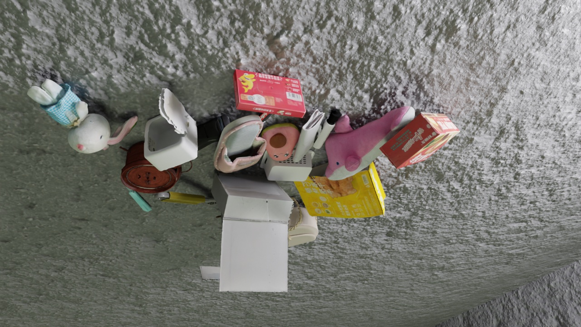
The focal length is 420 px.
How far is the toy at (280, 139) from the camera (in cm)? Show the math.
Edge pixels: (260, 134), (299, 134)
Real size ~ 8.9 cm
Size in the image = 299 - 260 = 39 px
Depth = focal length * real size / size in the image = 420 * 8.9 / 39 = 95.8 cm
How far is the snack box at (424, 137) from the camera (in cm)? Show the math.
Edge pixels: (392, 164), (447, 116)
Real size ~ 16.1 cm
Size in the image = sqrt((447 - 392)**2 + (164 - 116)**2) = 73 px
Depth = focal length * real size / size in the image = 420 * 16.1 / 73 = 92.6 cm
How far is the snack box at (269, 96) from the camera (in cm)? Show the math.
Edge pixels: (234, 89), (303, 98)
Real size ~ 13.3 cm
Size in the image = sqrt((303 - 234)**2 + (98 - 89)**2) = 70 px
Depth = focal length * real size / size in the image = 420 * 13.3 / 70 = 79.8 cm
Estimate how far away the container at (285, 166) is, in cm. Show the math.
Edge pixels: (260, 165), (312, 165)
Real size ~ 13.1 cm
Size in the image = 312 - 260 = 52 px
Depth = focal length * real size / size in the image = 420 * 13.1 / 52 = 105.8 cm
